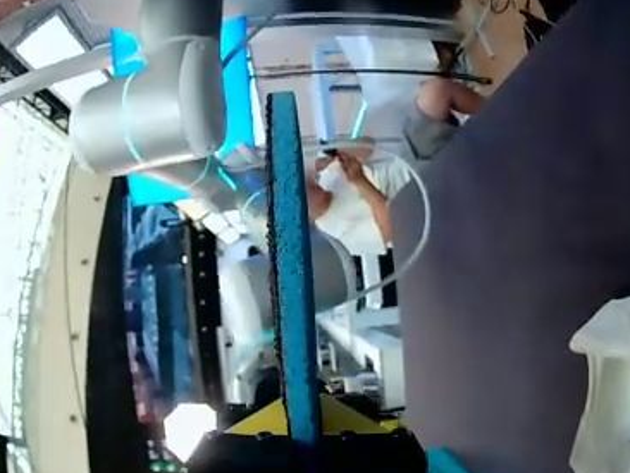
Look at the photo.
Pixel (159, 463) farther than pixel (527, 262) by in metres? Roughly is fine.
4.5m

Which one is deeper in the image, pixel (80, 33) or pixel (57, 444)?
pixel (57, 444)

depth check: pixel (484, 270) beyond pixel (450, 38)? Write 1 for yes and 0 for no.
0

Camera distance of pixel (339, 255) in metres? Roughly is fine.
0.5m

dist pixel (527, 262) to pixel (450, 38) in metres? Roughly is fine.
1.9m

